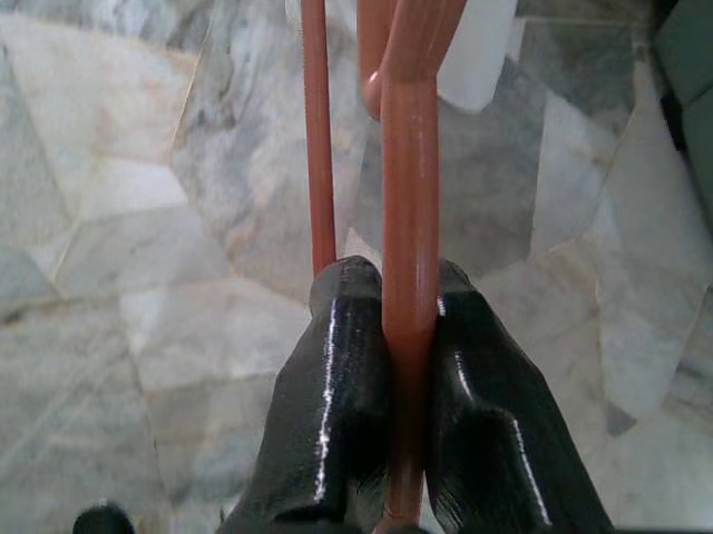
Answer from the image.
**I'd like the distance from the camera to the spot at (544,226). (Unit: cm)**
81.6 cm.

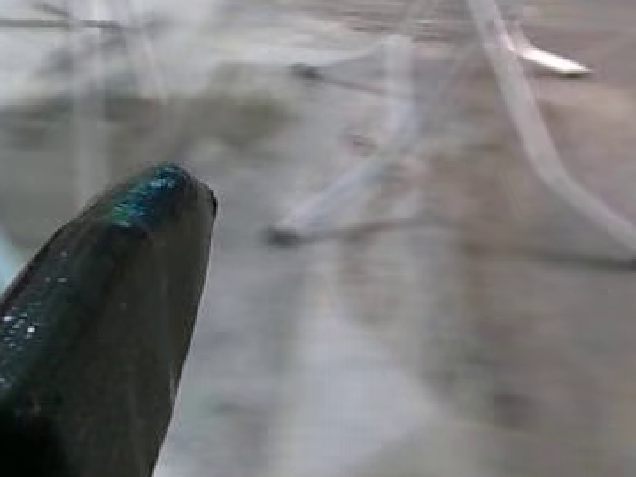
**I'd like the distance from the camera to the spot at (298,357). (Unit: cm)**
103.8 cm.

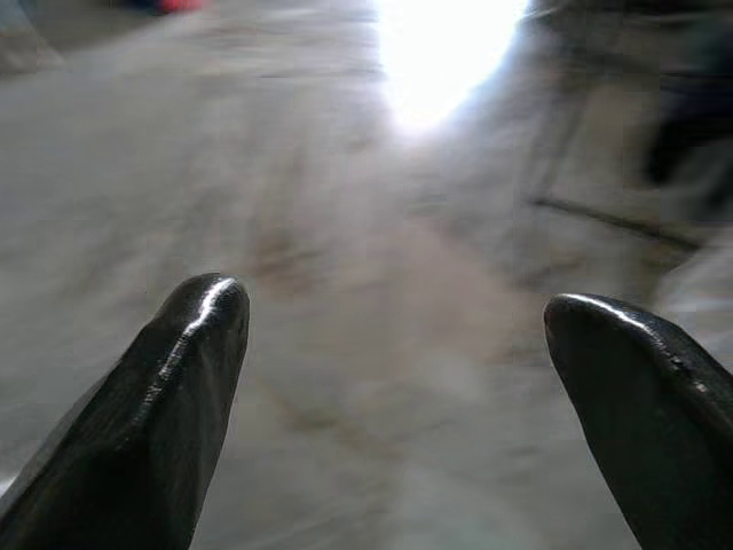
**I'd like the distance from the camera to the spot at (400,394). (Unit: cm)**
83.0 cm.

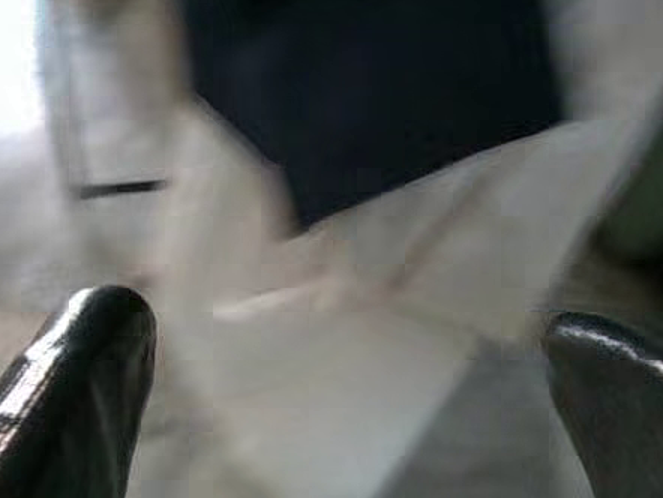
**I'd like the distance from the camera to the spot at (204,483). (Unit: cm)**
74.9 cm.

